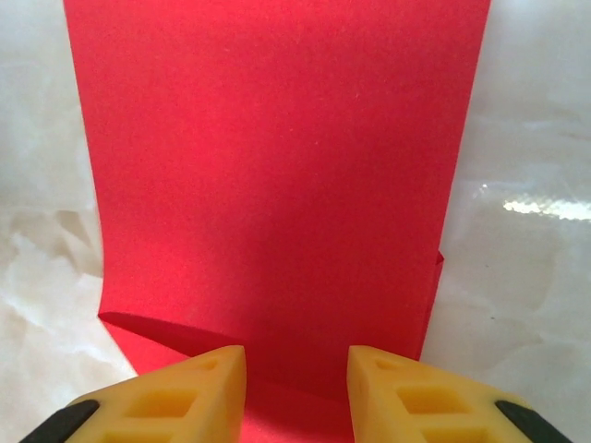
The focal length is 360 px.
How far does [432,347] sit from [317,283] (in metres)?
0.032

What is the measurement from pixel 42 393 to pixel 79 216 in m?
0.071

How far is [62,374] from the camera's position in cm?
12.5

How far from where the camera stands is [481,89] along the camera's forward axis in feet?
0.245

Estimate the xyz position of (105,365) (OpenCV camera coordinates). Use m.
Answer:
(-0.062, 0.046, 0.118)

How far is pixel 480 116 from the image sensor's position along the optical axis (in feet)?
0.248

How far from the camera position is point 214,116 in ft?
0.298

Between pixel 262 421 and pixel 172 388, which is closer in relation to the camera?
pixel 172 388

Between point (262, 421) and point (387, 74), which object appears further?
point (262, 421)

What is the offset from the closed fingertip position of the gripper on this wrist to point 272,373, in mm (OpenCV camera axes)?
(-7, 6, 8)

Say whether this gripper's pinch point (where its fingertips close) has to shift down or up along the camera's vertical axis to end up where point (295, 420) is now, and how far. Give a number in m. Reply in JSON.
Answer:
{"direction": "down", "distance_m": 0.020}

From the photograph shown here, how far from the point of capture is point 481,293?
3.22 inches

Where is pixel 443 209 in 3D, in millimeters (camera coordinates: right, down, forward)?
(33, -3, 80)

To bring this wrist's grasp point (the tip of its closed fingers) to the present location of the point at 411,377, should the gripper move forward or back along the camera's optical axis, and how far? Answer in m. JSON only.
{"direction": "back", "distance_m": 0.022}

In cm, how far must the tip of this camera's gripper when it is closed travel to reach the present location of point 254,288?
2.2

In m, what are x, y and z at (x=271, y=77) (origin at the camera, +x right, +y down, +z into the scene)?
(-0.006, -0.035, 0.085)

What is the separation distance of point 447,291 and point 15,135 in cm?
13.2

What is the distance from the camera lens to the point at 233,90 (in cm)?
8.8

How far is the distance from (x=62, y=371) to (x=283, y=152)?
0.359 feet

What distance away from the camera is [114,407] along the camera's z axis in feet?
0.202

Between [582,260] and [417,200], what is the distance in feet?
0.116

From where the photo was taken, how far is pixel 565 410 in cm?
8.1

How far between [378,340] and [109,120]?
0.093 metres

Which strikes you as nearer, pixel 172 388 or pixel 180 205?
pixel 172 388

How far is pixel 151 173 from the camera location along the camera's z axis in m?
0.100
